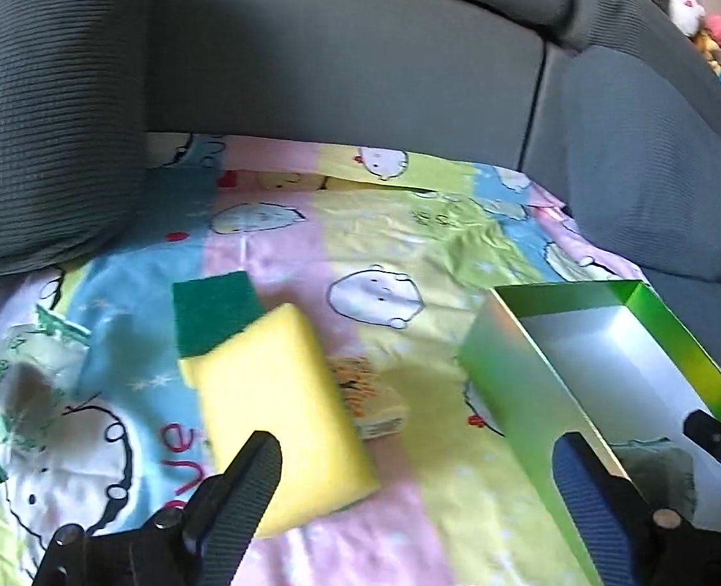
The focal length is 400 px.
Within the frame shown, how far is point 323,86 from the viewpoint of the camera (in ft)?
1.581

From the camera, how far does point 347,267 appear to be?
1.200ft

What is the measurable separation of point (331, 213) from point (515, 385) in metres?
0.304

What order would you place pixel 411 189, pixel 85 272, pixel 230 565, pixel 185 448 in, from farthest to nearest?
pixel 411 189
pixel 85 272
pixel 185 448
pixel 230 565

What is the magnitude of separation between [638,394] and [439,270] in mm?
228

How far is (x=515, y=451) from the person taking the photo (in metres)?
0.229

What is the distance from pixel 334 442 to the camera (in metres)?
0.144

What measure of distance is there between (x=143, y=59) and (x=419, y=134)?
1.291 feet

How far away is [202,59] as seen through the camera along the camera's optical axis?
16.39 inches

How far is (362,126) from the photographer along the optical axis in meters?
0.521

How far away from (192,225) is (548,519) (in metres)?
0.418

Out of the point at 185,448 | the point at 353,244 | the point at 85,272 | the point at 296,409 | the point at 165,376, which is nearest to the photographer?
the point at 296,409

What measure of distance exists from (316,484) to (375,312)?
19.4 centimetres

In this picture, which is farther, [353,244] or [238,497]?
[353,244]

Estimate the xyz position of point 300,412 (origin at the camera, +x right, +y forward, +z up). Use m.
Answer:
(-0.025, 0.153, -0.047)

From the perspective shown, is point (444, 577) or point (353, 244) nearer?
point (444, 577)

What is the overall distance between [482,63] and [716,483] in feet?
2.059

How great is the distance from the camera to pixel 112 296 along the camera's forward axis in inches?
11.11

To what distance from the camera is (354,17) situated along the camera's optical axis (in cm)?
44.7

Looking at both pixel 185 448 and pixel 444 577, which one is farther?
pixel 185 448

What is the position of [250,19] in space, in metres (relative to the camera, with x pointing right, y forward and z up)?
(-0.155, 0.410, 0.352)

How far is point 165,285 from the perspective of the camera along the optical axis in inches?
12.17

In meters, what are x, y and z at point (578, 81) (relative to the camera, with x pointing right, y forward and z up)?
(0.331, 0.503, 0.354)
